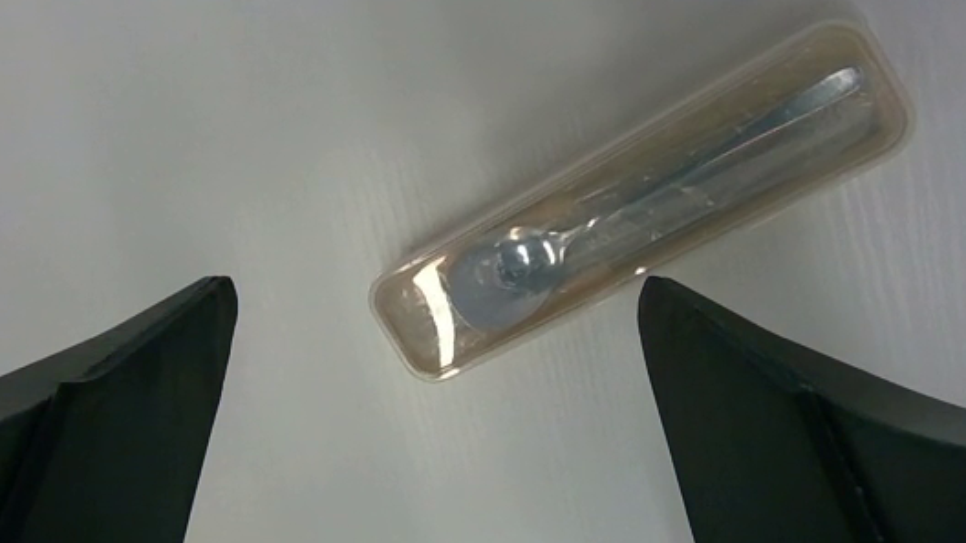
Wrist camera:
At its longest, the plastic case measures roughly 8 inches.
From the image, the width of the plastic case is estimated at 2 inches.
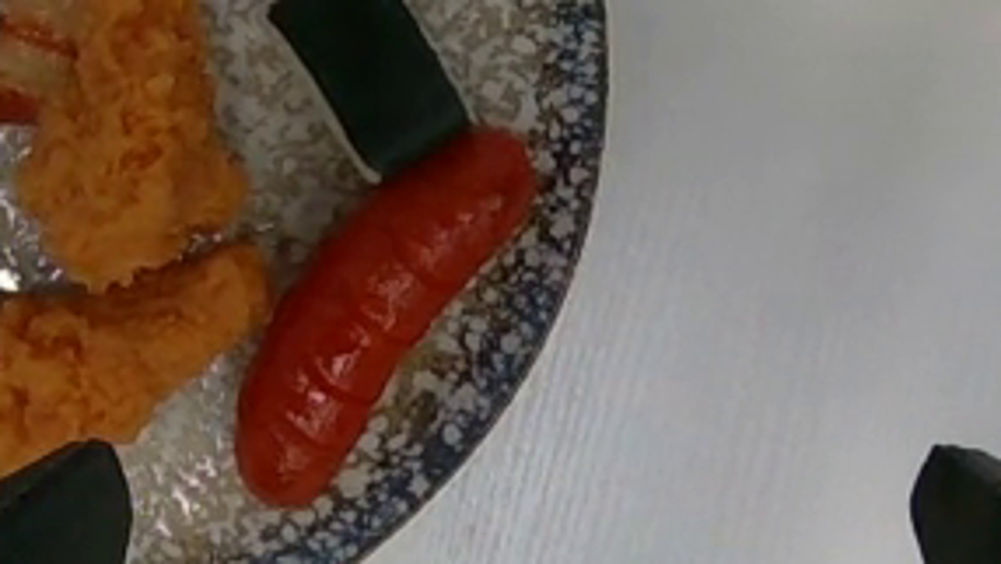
At its longest, the red sausage near <439, 222> measures roughly 4 inches.
From the image, the width of the red sausage near <439, 222> is estimated at 1 inch.
